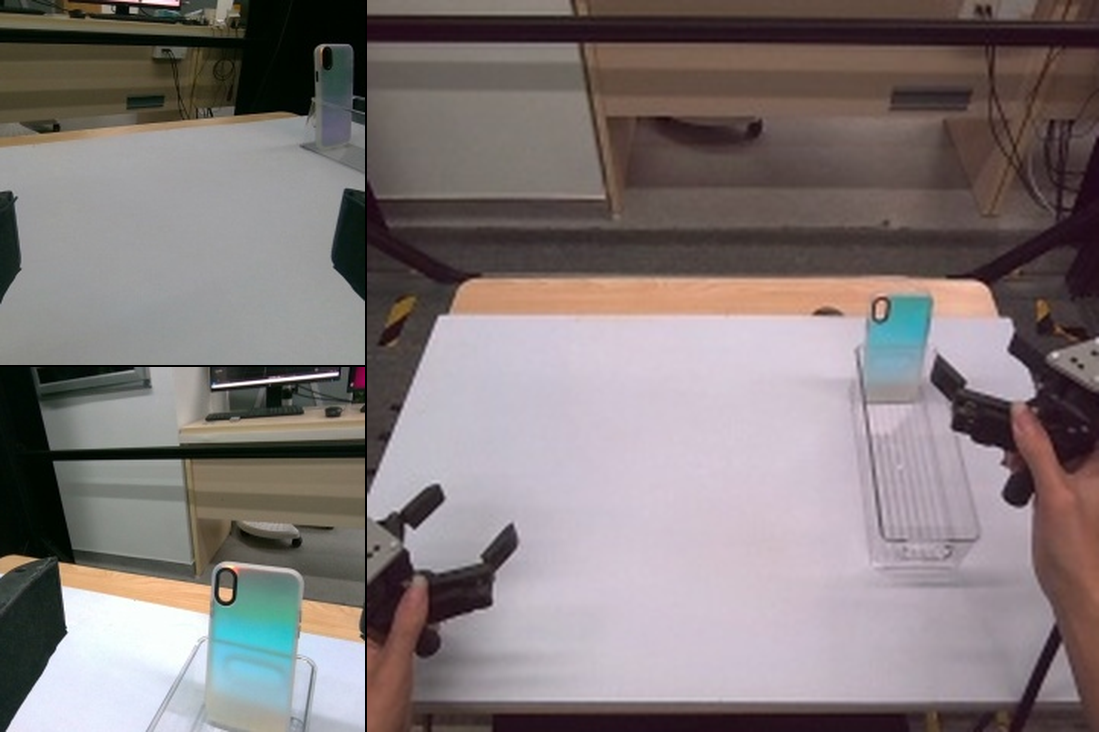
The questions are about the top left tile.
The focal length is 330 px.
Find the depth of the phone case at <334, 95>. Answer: The range from the camera to the phone case at <334, 95> is 473 mm.
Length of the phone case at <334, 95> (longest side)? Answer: Judging from the image, the phone case at <334, 95> is about 151 mm long.
